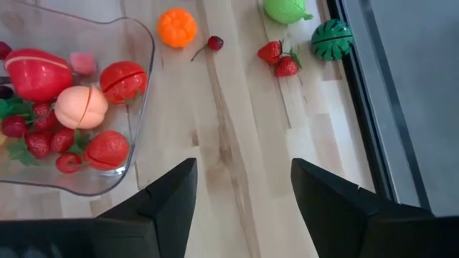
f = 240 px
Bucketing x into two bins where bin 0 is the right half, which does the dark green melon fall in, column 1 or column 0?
Column 0.
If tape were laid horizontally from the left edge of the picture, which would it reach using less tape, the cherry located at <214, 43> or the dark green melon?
The cherry.
